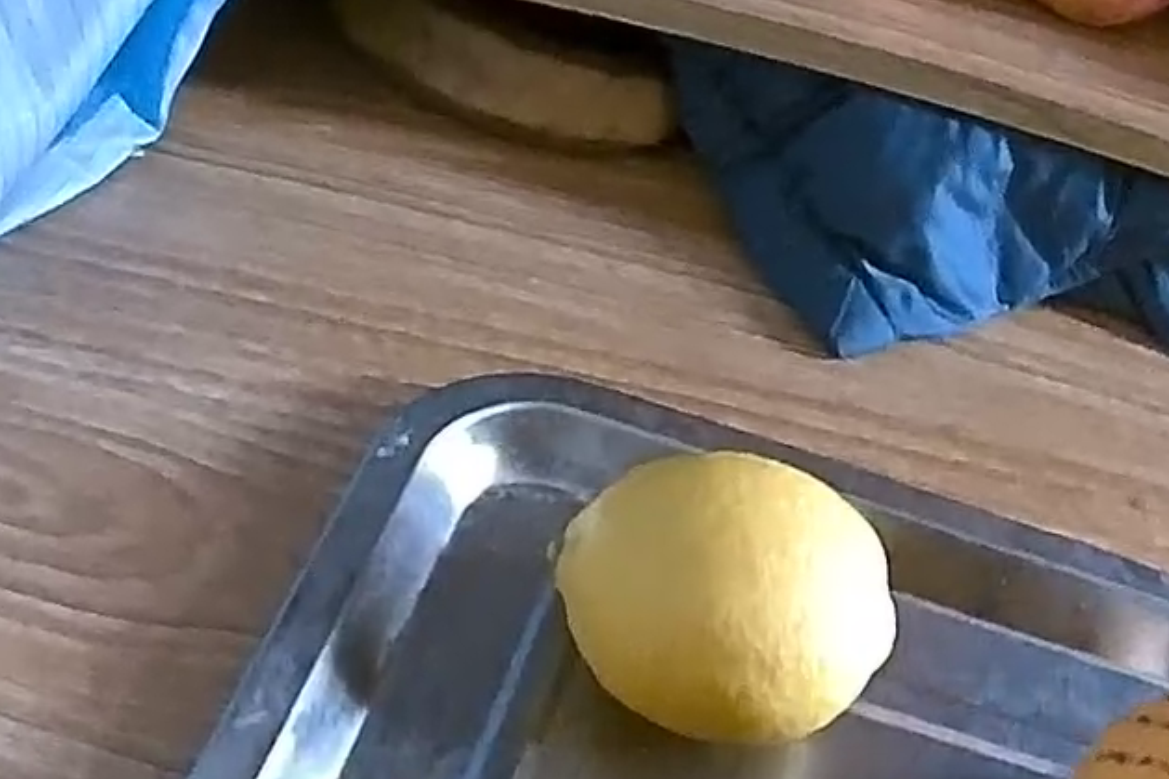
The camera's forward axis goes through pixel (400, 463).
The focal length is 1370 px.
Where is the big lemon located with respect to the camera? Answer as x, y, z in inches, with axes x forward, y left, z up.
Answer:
(8.9, -2.2, -0.8)
